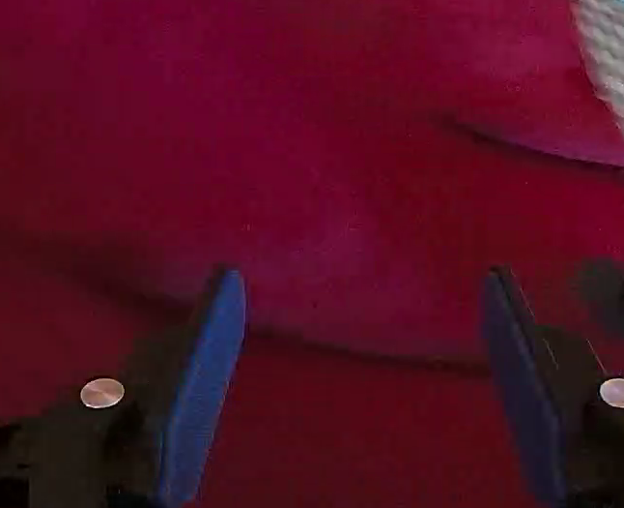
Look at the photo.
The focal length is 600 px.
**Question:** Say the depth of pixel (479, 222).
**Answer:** 25.4 centimeters, roughly.

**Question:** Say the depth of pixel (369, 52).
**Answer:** 26.9 centimeters, roughly.

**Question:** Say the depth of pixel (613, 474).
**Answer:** 6.7 centimeters, roughly.

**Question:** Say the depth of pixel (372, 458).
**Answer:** 18.0 centimeters, roughly.

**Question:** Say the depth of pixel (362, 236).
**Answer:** 21.6 centimeters, roughly.

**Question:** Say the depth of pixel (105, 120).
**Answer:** 18.4 centimeters, roughly.

